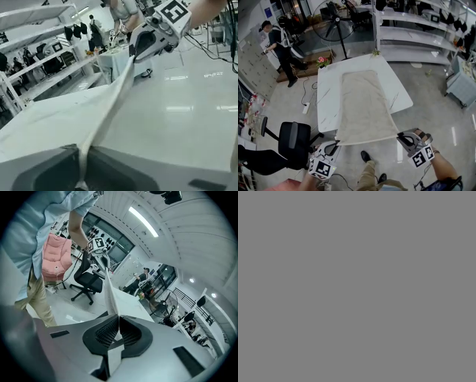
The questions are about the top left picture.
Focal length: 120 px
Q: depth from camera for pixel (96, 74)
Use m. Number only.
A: 2.979
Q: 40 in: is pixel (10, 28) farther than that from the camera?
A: Yes
